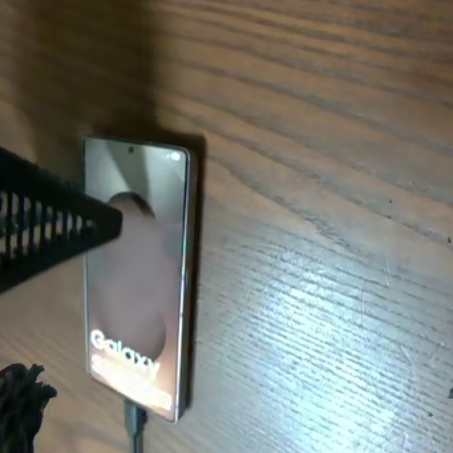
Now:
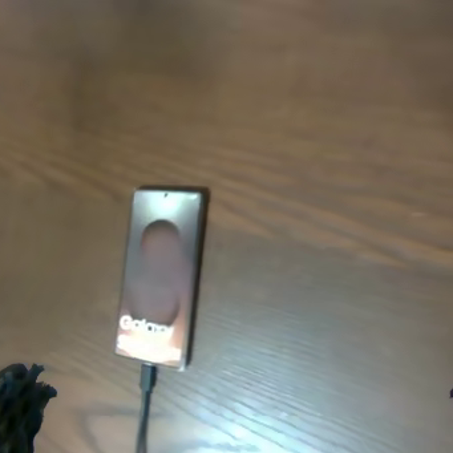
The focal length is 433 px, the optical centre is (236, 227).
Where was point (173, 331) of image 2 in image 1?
[159, 368]
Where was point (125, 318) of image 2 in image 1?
[96, 333]
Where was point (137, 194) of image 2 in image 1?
[88, 144]
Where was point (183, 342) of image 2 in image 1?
[175, 386]
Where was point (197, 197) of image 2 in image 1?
[182, 156]
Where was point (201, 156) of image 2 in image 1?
[187, 69]
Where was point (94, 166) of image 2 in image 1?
[29, 87]
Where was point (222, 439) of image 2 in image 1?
out of view
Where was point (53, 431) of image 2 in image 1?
[42, 438]
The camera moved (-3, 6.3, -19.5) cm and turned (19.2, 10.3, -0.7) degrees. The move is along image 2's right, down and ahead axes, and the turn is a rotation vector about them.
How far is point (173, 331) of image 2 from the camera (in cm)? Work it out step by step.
Match in image 1: (159, 368)
Lens distortion: small
Without the rotation = (159, 368) rotated by (-19.2, -10.3, 0.7) degrees = (46, 570)
Disparity in y = 570 − 331 = 239 px
Pixels from centre = 570 − 227 = 343 px
Depth = (focal length × move down − pixels from centre × move ahead) / disparity = (433 × 6.3 − 343 × (-19.5)) / 239 = (2727.9 − (-6688.5)) / 239 = 9416.4 / 239 = 39.4 cm
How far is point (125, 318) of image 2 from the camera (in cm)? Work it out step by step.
Match in image 1: (96, 333)
Lens distortion: small
Without the rotation = (96, 333) rotated by (-19.2, -10.3, 0.7) degrees = (-33, 524)
Disparity in y = 524 − 318 = 206 px
Pixels from centre = 524 − 227 = 297 px
Depth = (focal length × move down − pixels from centre × move ahead) / disparity = (433 × 6.3 − 297 × (-19.5)) / 206 = (2727.9 − (-5791.5)) / 206 = 8519.4 / 206 = 41.4 cm
